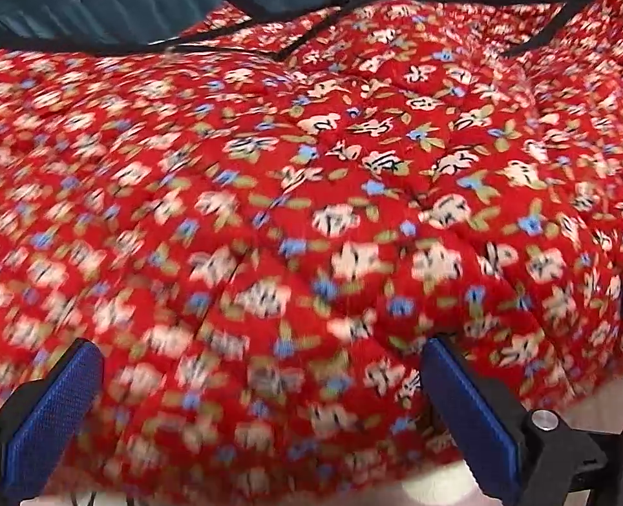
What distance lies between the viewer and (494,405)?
0.268 feet

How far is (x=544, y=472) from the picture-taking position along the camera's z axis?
0.188 ft

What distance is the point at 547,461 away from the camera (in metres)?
0.060

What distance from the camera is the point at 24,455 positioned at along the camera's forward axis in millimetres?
59

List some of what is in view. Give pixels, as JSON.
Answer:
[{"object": "red floral quilted garment", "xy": [326, 190]}]

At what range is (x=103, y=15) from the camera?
2.562 feet

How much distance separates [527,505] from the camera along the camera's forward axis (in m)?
0.051
